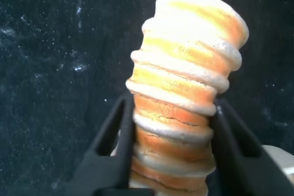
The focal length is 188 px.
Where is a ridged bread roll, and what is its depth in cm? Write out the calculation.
Location: (183, 87)
Endpoints: (126, 86), (217, 109)
Size in pixels = √((217 − 126)² + (109 − 86)²) = 94 px
Physical size ≈ 5.5 cm
Distance from the camera = focal length × physical size / size in pixels = 188 × 5.5 / 94 = 11.0 cm
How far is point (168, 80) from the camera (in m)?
0.102
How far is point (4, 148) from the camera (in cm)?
13.3
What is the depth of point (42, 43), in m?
0.121
